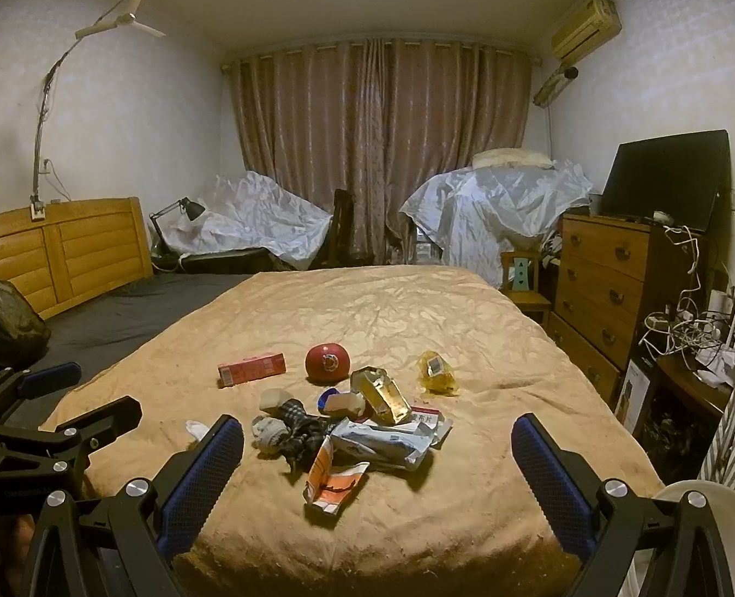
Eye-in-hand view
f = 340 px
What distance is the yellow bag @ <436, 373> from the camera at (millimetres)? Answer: 521 mm
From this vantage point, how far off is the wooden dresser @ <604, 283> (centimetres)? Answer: 120.3 cm
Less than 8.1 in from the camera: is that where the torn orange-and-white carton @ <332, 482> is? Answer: no
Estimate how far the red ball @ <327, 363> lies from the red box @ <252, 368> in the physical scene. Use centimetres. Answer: 15.1 cm
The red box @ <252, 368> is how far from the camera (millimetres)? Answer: 591 mm
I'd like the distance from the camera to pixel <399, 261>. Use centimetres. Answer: 265.3 cm
